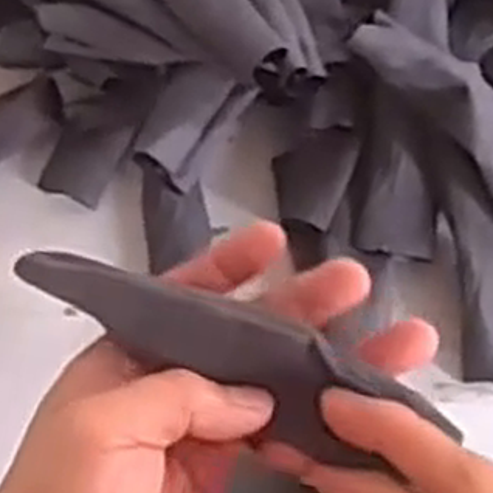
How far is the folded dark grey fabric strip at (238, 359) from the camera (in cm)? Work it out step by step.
Edges: (29, 252), (390, 470)
True size ~ 13.6 cm
Apparent size = sqrt((390 - 29)**2 + (470 - 252)**2) = 422 px
Focal length ~ 1210 px
Distance = focal length * true size / apparent size = 1210 * 13.6 / 422 = 39.0 cm
